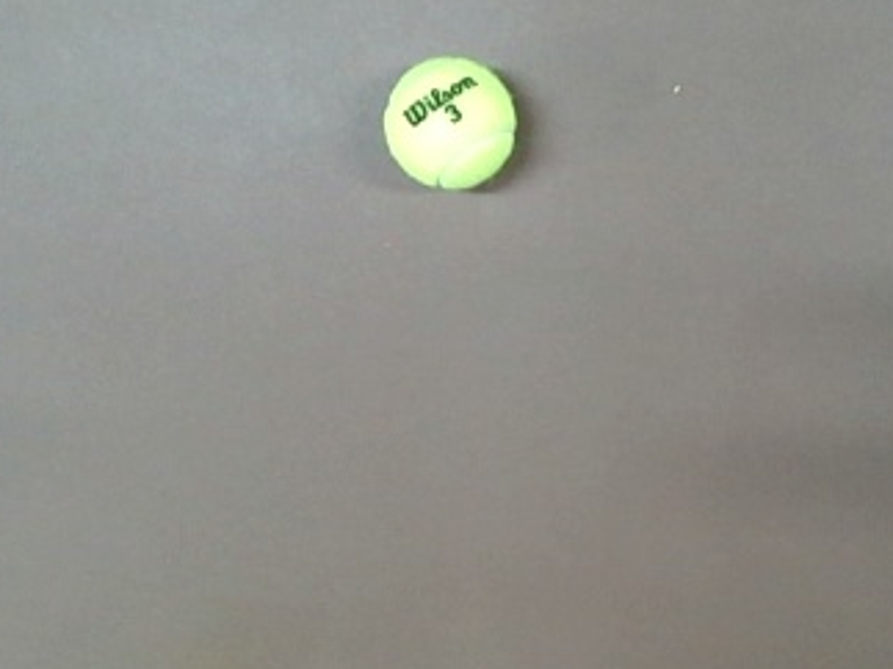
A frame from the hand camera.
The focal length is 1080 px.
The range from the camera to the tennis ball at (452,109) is 54 cm.
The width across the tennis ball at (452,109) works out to 7 cm.
